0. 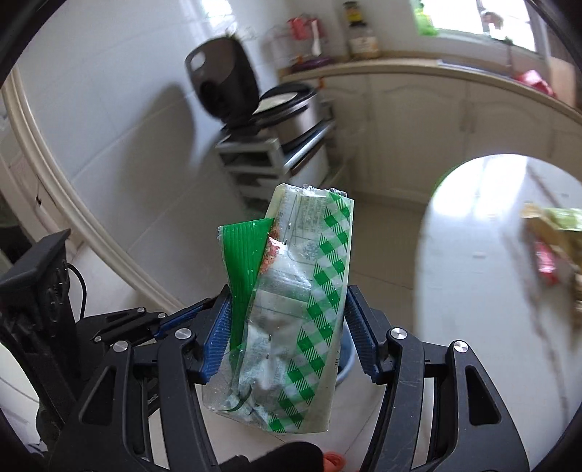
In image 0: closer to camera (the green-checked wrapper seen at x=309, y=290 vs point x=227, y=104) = green-checked wrapper seen at x=309, y=290
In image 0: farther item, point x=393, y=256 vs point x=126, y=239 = point x=393, y=256
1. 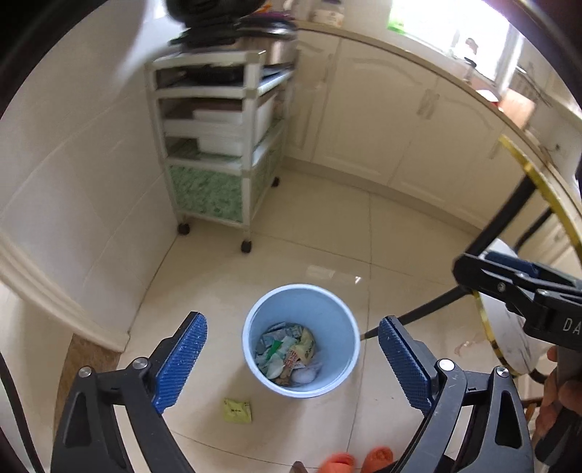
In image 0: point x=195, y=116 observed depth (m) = 0.674
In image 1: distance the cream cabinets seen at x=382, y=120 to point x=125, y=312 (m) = 1.321
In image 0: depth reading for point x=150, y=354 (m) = 0.062
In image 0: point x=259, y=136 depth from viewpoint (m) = 0.626
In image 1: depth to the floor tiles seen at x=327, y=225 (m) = 1.004
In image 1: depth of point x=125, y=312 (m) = 0.642
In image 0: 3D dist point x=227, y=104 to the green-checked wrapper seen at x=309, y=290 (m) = 0.614
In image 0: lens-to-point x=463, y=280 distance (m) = 0.152
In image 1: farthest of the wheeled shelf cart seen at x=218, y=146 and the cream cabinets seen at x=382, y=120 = cream cabinets
